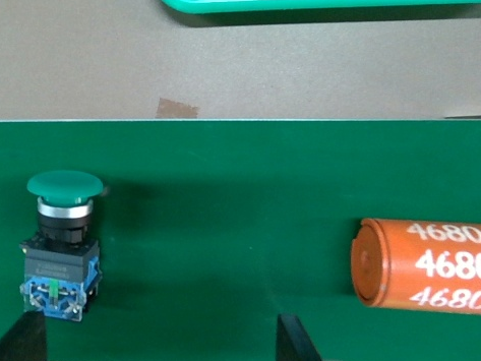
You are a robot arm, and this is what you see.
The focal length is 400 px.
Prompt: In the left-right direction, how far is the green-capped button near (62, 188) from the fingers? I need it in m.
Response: 0.056 m to the left

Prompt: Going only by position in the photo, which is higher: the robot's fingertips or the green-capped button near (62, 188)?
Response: the green-capped button near (62, 188)

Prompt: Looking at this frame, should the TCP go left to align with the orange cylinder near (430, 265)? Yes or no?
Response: no

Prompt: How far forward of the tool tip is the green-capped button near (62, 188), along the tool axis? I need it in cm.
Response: 4.8 cm

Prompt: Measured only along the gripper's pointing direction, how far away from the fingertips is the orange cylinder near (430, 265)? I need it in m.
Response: 0.020 m

